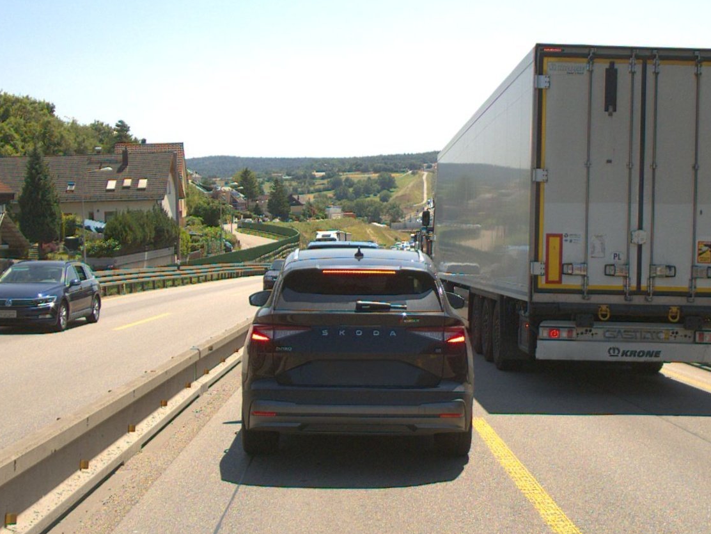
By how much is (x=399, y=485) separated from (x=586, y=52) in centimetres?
628

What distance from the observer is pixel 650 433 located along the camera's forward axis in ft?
30.9

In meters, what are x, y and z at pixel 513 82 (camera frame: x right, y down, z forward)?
(2.11, -2.36, 13.79)

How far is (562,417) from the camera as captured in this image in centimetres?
1033

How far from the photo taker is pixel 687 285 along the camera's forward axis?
11732mm

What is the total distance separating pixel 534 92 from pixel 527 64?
2.20 feet

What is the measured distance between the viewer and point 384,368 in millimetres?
7311

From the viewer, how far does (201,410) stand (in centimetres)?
1067

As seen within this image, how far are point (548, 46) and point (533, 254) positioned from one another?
2.26 m

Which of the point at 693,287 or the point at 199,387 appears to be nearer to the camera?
the point at 199,387

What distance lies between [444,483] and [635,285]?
5.33 metres

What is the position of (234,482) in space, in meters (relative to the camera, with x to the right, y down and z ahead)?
(-0.84, 1.43, 7.20)

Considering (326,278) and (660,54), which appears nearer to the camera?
(326,278)

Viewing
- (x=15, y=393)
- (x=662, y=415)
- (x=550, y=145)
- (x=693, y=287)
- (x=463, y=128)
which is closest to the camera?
(x=662, y=415)

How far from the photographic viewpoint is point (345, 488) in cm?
716

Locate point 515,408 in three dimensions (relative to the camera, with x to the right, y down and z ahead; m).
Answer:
(1.70, 1.43, 10.95)

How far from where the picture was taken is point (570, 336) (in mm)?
11824

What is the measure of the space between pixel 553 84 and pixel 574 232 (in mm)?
1613

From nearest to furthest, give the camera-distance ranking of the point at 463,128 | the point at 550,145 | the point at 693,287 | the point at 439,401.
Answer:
the point at 439,401, the point at 550,145, the point at 693,287, the point at 463,128

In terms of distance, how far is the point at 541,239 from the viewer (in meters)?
11.7

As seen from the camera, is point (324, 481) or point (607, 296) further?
point (607, 296)

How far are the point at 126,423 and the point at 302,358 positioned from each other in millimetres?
1790

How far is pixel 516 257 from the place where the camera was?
529 inches
